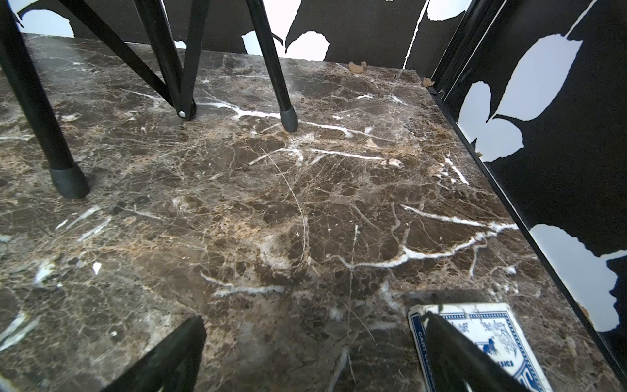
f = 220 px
(1) What's the distance to the blue-and-white card box at (x=482, y=335) from the camera position?
A: 0.247m
B: 0.142m
C: 0.047m
D: 0.081m
Solution: B
(2) Find the depth of the surface at (x=155, y=169).
A: 0.101m
B: 0.049m
C: 0.417m
D: 0.205m
Solution: D
(3) Which one's further back, the surface at (x=119, y=98) or the surface at (x=178, y=189)?
A: the surface at (x=119, y=98)
B: the surface at (x=178, y=189)
Solution: A
(4) Give the depth of the surface at (x=80, y=128) relative to the camera.
A: 0.221m
B: 0.127m
Solution: A
(5) i need the depth for the surface at (x=386, y=142)
A: 0.135m
B: 0.273m
C: 0.067m
D: 0.033m
Solution: B
